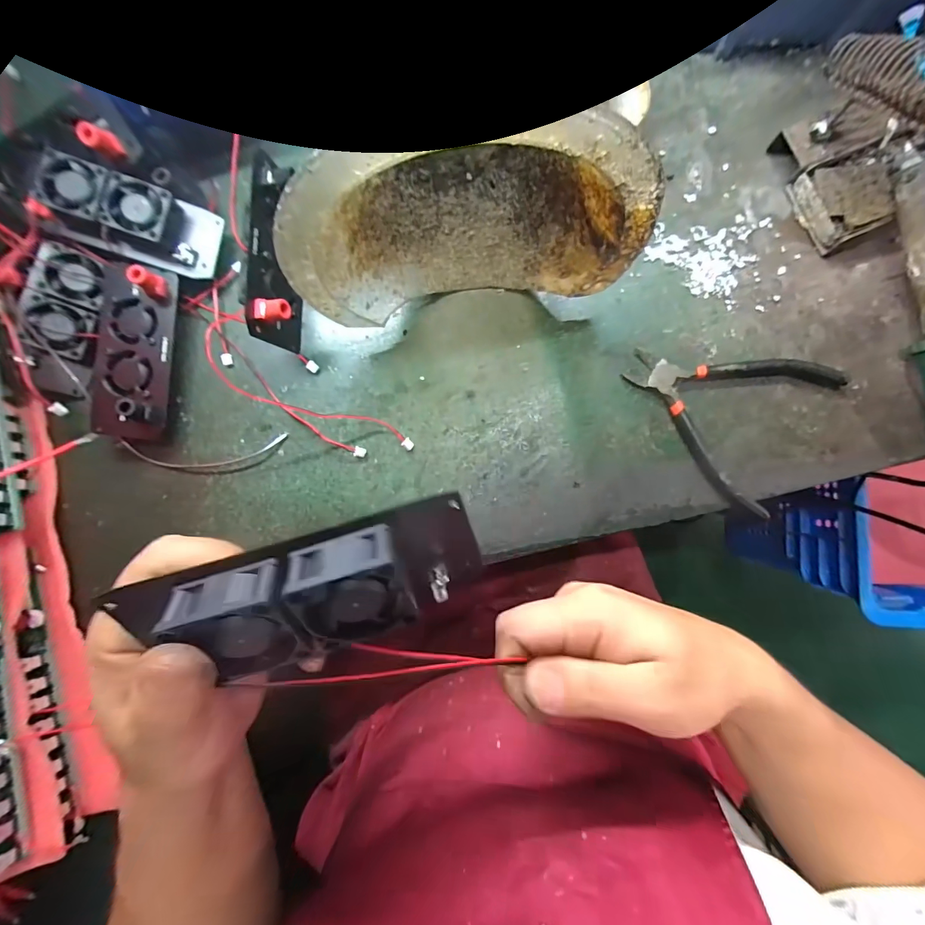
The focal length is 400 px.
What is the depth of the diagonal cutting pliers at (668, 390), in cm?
30.6
